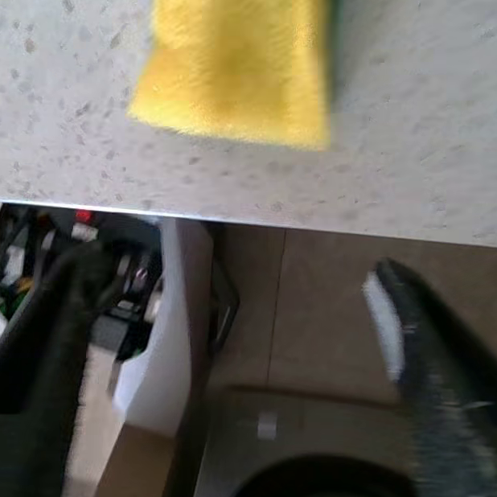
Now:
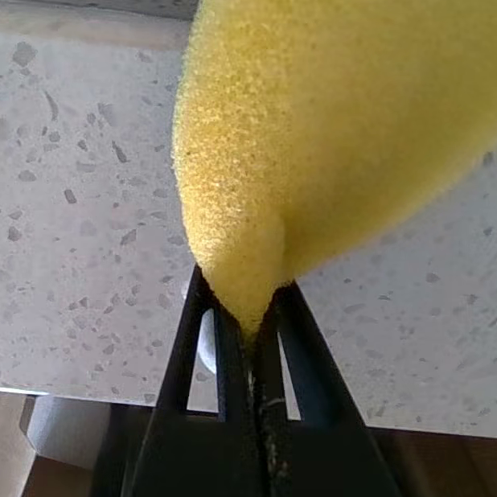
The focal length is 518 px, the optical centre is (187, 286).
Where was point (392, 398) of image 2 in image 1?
[363, 197]
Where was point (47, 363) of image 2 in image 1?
[64, 171]
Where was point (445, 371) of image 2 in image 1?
[408, 165]
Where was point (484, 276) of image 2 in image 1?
[429, 56]
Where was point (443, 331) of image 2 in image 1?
[399, 120]
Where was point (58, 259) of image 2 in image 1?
[64, 67]
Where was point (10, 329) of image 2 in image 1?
[34, 138]
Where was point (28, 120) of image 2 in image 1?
out of view
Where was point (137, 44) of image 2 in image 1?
out of view
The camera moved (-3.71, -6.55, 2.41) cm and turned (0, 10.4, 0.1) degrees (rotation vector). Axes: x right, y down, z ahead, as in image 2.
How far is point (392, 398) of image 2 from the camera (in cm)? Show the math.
In image 1: (363, 197)
Lens distortion: small
Without the rotation = (363, 197) rotated by (0, -10.4, -0.1) degrees = (263, 201)
Disparity in y = 201 - 398 = -197 px
Pixels from centre = 201 - 286 = -85 px
Depth = (focal length * move down - pixels from centre * move ahead) / disparity = (518 * (-6.55) - (-85) * 2.41) / (-197) = (-3392.9 - (-204.85)) / (-197) = -3188.05 / (-197) = 16.2 cm
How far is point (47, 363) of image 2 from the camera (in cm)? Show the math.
In image 1: (64, 171)
Lens distortion: small
Without the rotation = (64, 171) rotated by (0, -10.4, -0.1) degrees = (-41, 164)
Disparity in y = 164 - 363 = -199 px
Pixels from centre = 164 - 286 = -122 px
Depth = (focal length * move down - pixels from centre * move ahead) / disparity = (518 * (-6.55) - (-122) * 2.41) / (-199) = (-3392.9 - (-294.02)) / (-199) = -3098.88 / (-199) = 15.6 cm
